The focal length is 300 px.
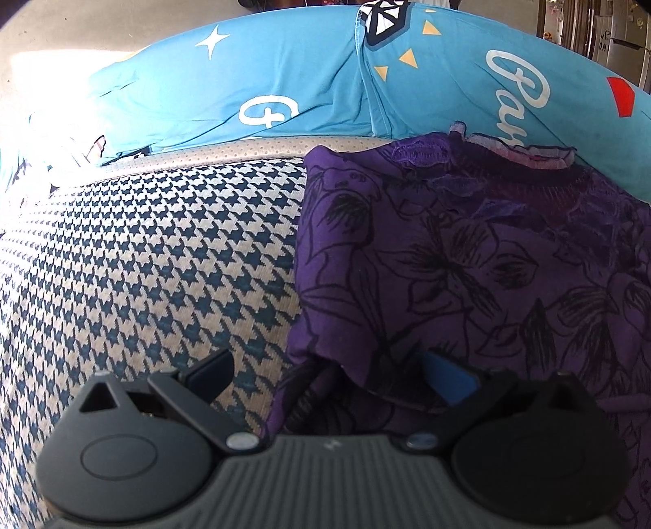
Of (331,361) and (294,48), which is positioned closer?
(331,361)

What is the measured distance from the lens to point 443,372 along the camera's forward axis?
0.368 feet

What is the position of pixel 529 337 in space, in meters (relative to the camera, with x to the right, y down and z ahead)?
(0.117, 0.033, 0.150)

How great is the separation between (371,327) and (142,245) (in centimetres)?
22.8

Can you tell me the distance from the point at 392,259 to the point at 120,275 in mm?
231

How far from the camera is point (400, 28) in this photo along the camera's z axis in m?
0.232

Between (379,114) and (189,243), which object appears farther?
(379,114)

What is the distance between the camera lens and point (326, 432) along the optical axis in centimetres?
13.4

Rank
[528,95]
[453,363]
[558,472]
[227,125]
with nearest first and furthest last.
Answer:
[558,472], [453,363], [528,95], [227,125]

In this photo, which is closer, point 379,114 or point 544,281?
point 544,281

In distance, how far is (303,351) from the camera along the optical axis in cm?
14.3

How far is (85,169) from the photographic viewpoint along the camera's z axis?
366mm

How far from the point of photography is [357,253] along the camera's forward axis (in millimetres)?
168

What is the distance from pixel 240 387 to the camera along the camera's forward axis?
164mm

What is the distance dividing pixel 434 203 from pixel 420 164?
0.058 m

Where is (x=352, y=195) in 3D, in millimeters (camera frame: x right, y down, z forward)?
(13, -55, 191)

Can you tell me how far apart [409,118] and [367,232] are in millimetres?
188

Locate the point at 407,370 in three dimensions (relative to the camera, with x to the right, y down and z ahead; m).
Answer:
(0.036, 0.042, 0.136)

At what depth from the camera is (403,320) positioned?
0.150 meters

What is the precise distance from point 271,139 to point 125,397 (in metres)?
0.318

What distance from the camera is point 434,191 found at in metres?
0.233

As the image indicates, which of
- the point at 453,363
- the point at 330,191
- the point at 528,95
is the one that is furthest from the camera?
the point at 528,95

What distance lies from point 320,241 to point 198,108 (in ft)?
0.969
